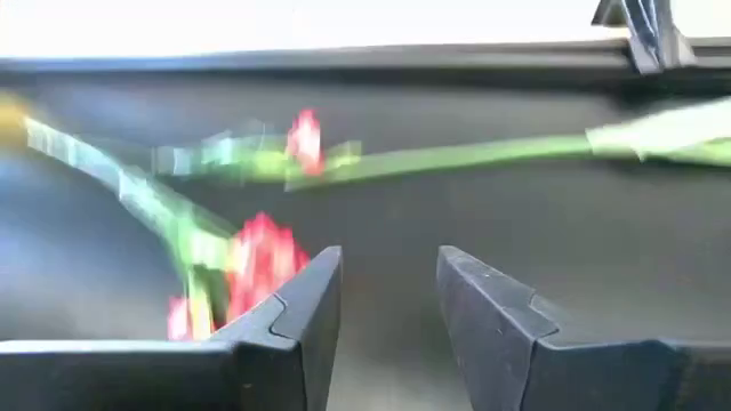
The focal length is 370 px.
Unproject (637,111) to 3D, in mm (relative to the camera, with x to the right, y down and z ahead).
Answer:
(161, -54, 214)

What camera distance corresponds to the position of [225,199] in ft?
0.909

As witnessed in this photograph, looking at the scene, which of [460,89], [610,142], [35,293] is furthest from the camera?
[35,293]

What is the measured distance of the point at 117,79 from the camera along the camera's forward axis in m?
0.355

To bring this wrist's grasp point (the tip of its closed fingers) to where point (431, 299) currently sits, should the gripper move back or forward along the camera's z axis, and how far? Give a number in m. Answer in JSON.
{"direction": "forward", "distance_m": 0.105}

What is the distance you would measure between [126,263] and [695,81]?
1.273 ft

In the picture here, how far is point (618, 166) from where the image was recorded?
20.9cm

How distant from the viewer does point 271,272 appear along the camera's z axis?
0.214 meters

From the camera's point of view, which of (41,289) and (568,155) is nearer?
(568,155)

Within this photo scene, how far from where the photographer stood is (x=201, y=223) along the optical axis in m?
0.268

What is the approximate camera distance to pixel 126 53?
13.25 inches

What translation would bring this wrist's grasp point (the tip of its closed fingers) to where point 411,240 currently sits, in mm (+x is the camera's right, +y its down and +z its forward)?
(20, 4, 119)

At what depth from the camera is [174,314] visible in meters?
0.242

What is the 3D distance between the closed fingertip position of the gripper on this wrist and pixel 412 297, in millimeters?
116

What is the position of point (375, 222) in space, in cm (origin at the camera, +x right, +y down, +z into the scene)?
(0.8, 1.2, 23.9)

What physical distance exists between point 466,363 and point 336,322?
3.2 cm

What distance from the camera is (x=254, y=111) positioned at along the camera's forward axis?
297 millimetres

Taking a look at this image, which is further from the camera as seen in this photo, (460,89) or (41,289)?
(41,289)

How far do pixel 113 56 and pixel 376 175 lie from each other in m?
0.283

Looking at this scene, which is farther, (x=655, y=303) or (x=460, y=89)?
(x=460, y=89)

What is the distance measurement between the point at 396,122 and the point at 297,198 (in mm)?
87

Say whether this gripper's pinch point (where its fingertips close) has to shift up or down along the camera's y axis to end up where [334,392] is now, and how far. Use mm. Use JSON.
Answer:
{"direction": "down", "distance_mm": 90}

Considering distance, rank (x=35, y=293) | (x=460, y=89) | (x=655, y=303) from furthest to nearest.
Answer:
1. (x=35, y=293)
2. (x=460, y=89)
3. (x=655, y=303)

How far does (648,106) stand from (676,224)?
0.071 m

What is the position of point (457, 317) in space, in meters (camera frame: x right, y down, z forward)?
(0.023, 0.028, 0.091)

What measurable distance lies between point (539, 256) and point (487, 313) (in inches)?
5.93

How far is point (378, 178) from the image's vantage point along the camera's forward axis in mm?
248
